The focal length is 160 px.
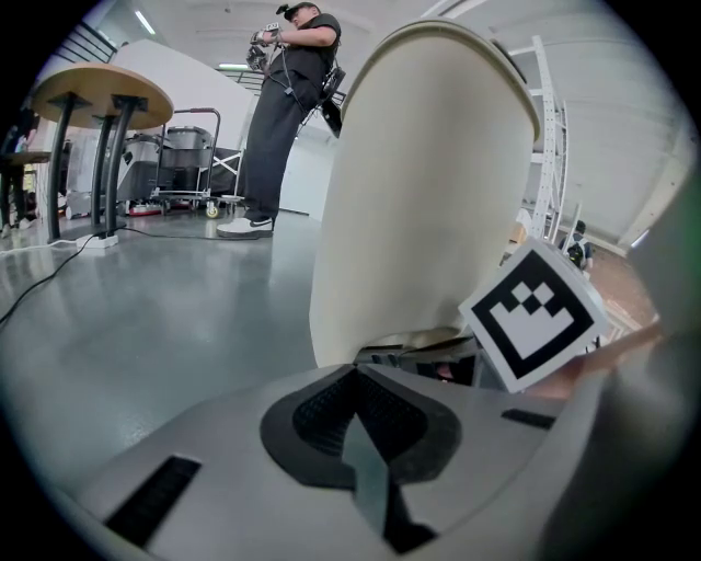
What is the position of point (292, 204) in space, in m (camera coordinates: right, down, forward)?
(-1.506, -1.966, 3.849)

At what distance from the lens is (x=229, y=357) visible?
0.183 meters

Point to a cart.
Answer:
(186, 164)

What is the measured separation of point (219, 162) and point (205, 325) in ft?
6.900

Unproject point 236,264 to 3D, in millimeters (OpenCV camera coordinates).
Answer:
(-352, -52, 441)

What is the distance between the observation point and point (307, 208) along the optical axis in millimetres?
3992

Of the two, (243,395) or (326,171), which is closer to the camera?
(243,395)

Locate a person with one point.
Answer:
(286, 110)

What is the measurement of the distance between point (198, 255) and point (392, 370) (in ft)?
2.048

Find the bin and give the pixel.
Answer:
(416, 198)

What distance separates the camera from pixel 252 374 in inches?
6.90

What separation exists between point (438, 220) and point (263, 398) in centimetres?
15.0

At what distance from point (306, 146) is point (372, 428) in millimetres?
4904

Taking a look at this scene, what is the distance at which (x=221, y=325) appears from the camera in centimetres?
22.7

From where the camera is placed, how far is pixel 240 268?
425 mm

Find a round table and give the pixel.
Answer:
(99, 99)

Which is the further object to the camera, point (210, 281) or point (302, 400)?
point (210, 281)

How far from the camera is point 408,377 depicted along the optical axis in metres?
0.085

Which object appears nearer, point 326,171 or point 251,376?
point 251,376

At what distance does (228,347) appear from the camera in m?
0.196

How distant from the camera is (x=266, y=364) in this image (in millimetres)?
196
